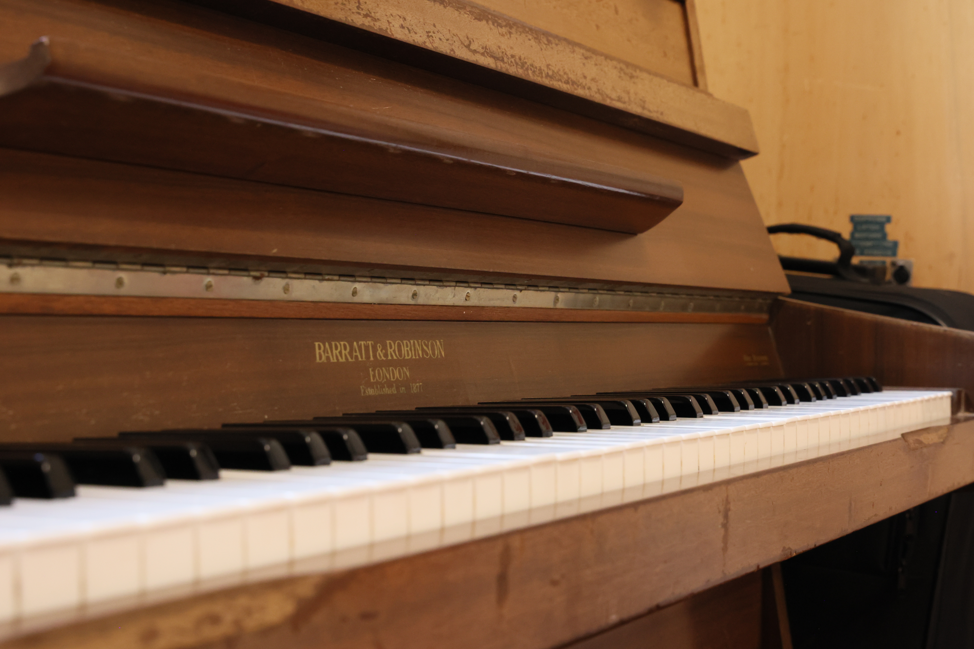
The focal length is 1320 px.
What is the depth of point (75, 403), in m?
0.67
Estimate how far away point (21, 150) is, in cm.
65.8
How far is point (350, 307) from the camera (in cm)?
81.2
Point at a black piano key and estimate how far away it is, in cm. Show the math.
Position in the image: (230, 448)
Endpoints: (119, 434), (288, 459)
Apparent size = √((288 − 119)² + (459 − 434)²) = 171 px
Physical size ≈ 7.8 cm
Distance = focal length × physical size ÷ apparent size = 1320 × 7.8 ÷ 171 = 60.2 cm
